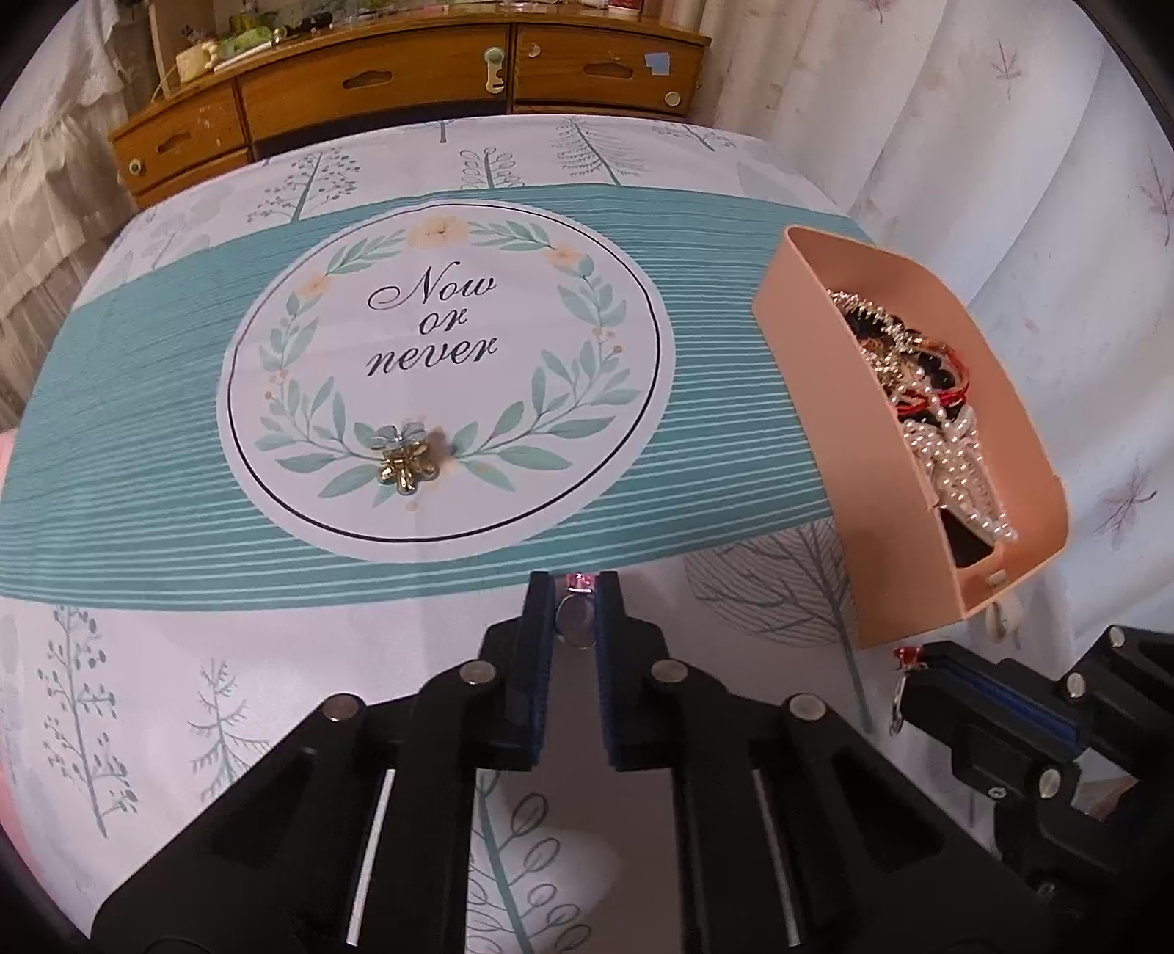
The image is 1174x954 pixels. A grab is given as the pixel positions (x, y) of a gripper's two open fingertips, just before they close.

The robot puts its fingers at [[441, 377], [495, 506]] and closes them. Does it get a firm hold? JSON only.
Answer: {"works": false, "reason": "misses"}

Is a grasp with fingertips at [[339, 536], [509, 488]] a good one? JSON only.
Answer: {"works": false, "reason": "misses"}

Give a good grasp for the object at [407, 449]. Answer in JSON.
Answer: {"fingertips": [[352, 475], [460, 431]]}

